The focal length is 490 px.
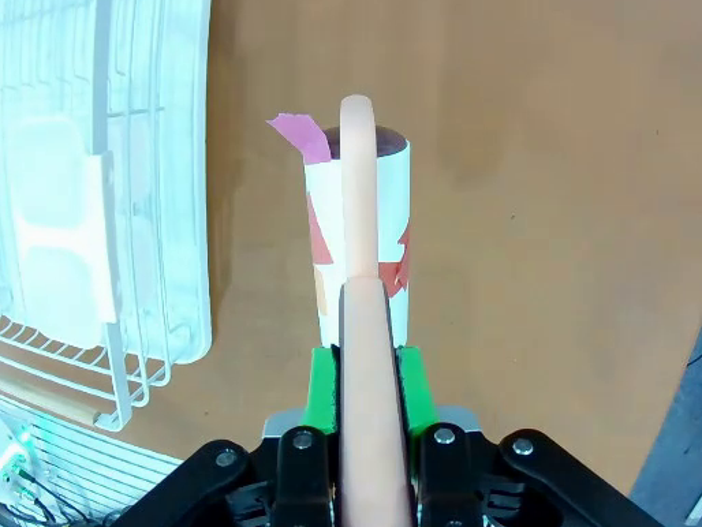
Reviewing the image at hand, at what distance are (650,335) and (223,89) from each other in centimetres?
42.1

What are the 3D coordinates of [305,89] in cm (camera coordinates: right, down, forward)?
(-3.6, -13.6, 37.0)

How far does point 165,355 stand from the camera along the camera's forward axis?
0.464 m

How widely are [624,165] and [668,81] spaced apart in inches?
3.10

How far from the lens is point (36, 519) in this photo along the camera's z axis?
800 mm

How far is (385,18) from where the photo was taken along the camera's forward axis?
1.117ft

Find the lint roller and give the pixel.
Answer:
[358, 245]

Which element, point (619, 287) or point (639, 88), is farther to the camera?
point (619, 287)

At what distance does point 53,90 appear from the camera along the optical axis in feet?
1.316

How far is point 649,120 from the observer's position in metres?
0.321

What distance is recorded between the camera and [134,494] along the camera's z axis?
708mm

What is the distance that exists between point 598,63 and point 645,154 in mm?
80

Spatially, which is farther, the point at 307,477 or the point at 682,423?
the point at 682,423

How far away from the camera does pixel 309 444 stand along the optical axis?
0.111m

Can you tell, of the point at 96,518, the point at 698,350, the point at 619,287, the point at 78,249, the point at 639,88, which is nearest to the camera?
the point at 639,88

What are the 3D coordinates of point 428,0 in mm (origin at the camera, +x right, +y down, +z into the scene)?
(55, -195, 330)

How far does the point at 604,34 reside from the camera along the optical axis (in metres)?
0.309

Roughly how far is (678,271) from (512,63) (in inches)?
8.66
